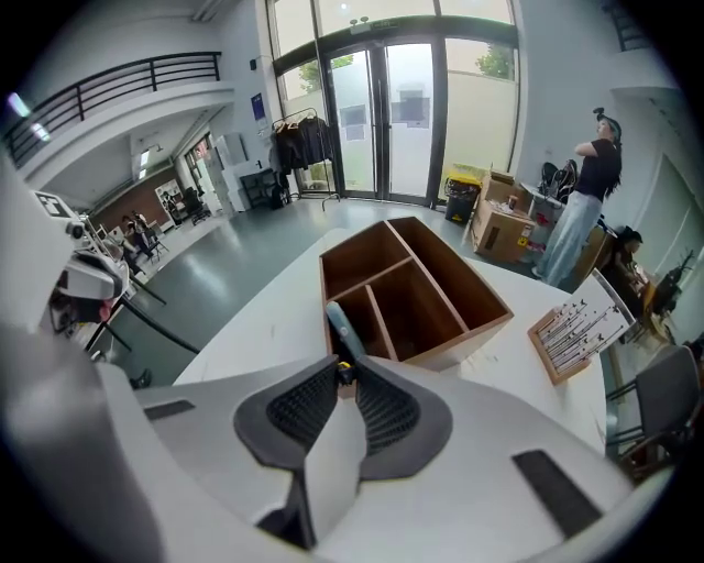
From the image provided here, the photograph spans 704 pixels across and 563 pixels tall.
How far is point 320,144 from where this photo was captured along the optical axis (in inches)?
81.29

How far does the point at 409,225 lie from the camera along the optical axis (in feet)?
0.81

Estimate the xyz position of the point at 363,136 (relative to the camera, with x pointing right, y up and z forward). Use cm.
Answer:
(20.3, 213.8, 206.3)

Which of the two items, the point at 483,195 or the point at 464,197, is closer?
the point at 483,195

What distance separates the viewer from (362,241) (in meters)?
0.26

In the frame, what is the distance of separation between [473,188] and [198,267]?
3.82m

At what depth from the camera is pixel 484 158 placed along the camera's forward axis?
1519 millimetres

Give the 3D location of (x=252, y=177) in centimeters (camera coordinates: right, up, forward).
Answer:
(-204.5, 212.0, 288.8)

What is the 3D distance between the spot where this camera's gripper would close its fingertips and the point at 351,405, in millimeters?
118

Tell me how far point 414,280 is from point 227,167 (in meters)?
4.49

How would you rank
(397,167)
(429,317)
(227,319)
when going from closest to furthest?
(429,317), (227,319), (397,167)

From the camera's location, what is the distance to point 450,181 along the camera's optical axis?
172.2 cm

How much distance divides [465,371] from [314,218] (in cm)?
260.0

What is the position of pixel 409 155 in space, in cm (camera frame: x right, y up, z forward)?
(85.2, 175.9, 198.9)

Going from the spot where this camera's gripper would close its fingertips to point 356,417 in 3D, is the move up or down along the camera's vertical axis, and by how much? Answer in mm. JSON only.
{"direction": "down", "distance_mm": 108}

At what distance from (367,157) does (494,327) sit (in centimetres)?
289.3

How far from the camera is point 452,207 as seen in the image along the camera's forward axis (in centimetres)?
188.8

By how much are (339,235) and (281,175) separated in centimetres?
312.1

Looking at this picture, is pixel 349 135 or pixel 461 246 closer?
pixel 461 246

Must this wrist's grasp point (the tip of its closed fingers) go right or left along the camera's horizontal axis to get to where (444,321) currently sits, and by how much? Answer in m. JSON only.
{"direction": "right", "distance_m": 0.092}

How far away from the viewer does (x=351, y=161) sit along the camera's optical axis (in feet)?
7.91

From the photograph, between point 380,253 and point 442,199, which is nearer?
point 380,253

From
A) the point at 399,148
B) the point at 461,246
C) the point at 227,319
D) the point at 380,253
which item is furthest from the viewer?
the point at 399,148

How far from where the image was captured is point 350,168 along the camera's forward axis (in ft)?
8.24

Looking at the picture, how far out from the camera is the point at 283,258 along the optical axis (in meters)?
1.78

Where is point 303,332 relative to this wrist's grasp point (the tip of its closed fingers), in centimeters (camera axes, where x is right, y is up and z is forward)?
(-6.6, -3.1, 14.1)

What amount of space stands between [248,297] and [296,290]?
1398 mm
